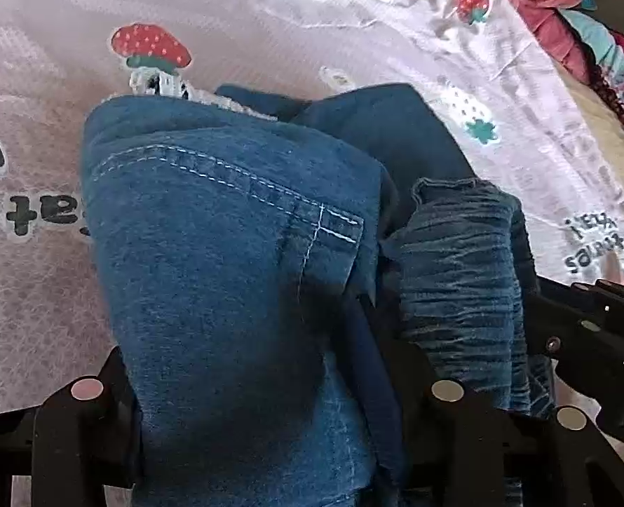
Any folded blue denim pants in view? (Y/N) Answer: Y
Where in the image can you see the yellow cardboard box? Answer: Not in frame
